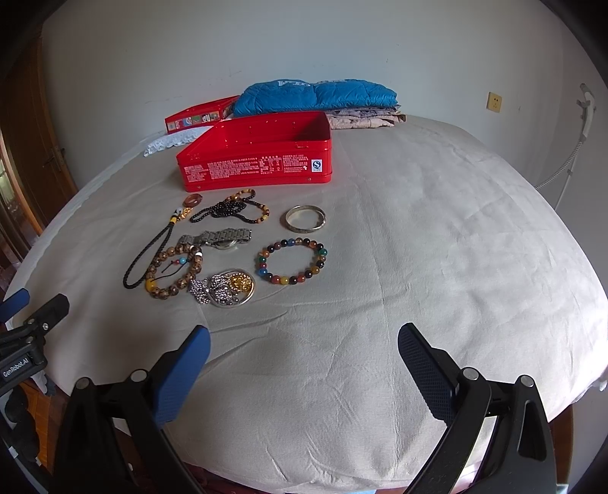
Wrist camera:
- Would you mind estimating how wide the jewelry at (x=319, y=249) is, in centimeters?
- 6.7 centimetres.
- Which is further off, the jewelry at (x=319, y=249) or the bedsheet at (x=304, y=398)?
- The jewelry.
- From the jewelry at (x=319, y=249), how far is the bedsheet at (x=304, y=398), in centimeters?
- 14.5 centimetres.
